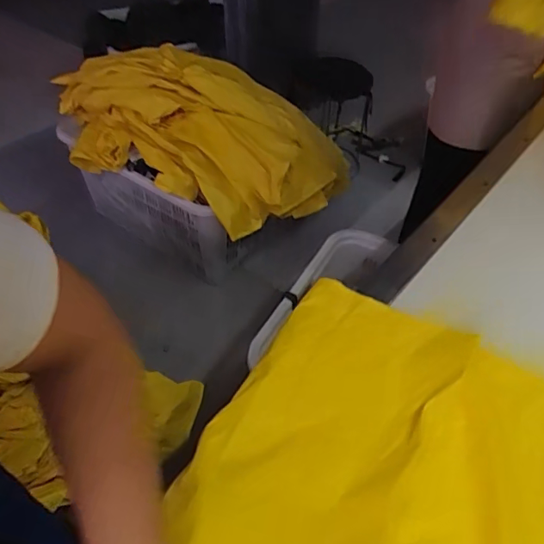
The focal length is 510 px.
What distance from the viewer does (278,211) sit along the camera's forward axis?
1592 mm

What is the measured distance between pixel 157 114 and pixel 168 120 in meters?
0.037

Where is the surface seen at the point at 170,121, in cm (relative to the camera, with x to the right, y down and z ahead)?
(-32.0, -47.2, 161.4)

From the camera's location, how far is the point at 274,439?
0.560 metres

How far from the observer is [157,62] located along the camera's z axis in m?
1.604

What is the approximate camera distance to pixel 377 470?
54.9 centimetres

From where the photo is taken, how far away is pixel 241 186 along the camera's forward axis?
61.62 inches

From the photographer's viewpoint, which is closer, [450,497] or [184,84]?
[450,497]

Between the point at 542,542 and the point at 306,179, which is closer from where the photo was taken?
the point at 542,542

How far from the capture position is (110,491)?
37.6 cm

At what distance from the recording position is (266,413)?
1.909 ft

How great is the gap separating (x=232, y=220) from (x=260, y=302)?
0.507 meters

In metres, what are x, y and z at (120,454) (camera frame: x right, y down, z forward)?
(-0.110, 0.133, 0.376)

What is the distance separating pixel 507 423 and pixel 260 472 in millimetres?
286

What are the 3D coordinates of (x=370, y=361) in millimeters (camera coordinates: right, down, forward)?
(125, 113, 651)

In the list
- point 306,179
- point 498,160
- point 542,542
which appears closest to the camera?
point 542,542

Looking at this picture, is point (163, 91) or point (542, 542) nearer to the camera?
point (542, 542)

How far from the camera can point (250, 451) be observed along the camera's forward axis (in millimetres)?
543

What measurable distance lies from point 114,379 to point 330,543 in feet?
0.902

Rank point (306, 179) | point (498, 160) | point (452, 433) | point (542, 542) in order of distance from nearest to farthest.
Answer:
point (542, 542) < point (452, 433) < point (498, 160) < point (306, 179)

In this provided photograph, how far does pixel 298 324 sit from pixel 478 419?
24.5cm

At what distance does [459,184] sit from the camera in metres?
1.009

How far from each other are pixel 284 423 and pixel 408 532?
0.540 feet
